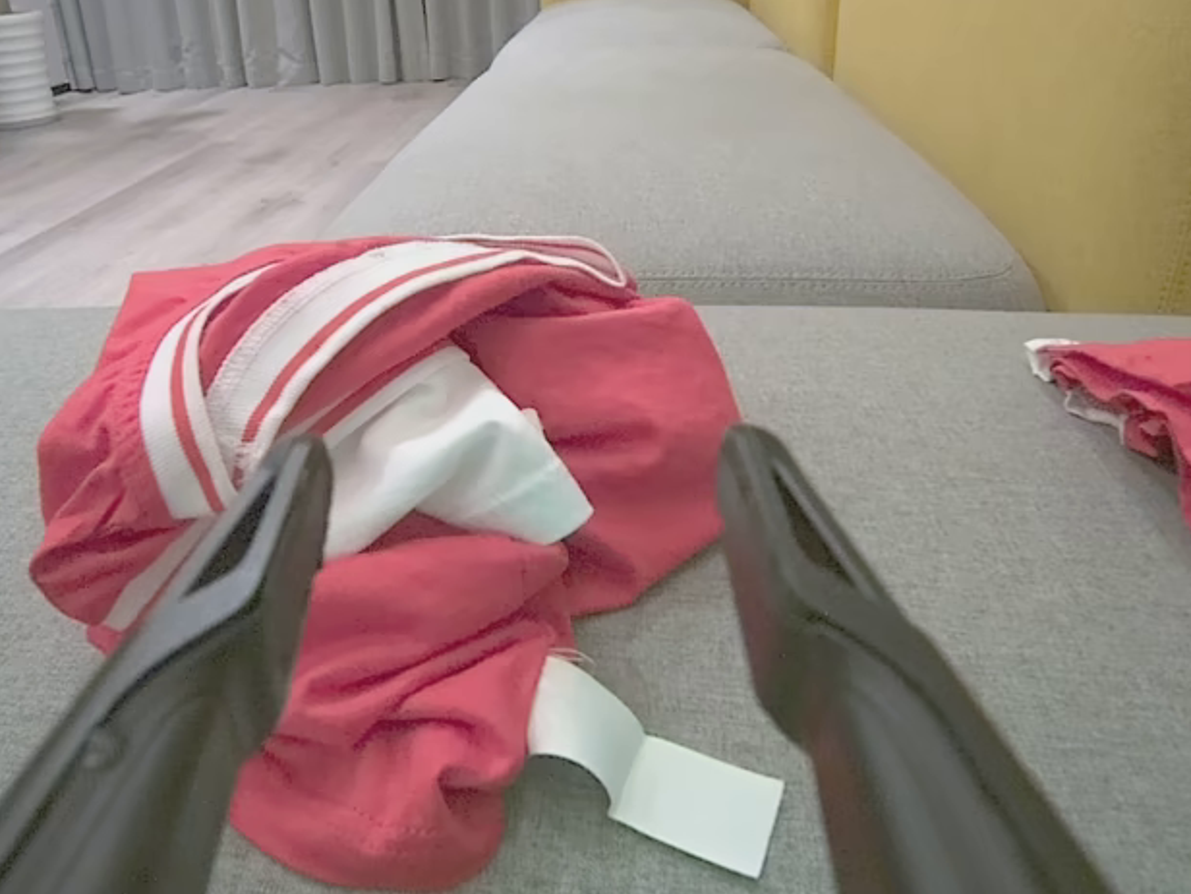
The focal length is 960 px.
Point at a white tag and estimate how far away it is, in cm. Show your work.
Position in the image: (693, 800)
Edge pixels: (533, 708), (768, 840)
Span in pixels = √((768 − 533)² + (840 − 708)²) = 270 px
Actual span ≈ 5.9 cm
Distance = focal length × actual span ÷ span in pixels = 960 × 5.9 ÷ 270 = 21.0 cm
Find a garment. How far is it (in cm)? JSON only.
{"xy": [503, 428], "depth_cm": 23.9}
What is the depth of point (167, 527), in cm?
23.3
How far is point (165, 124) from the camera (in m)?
3.144
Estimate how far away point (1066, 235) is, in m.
0.679
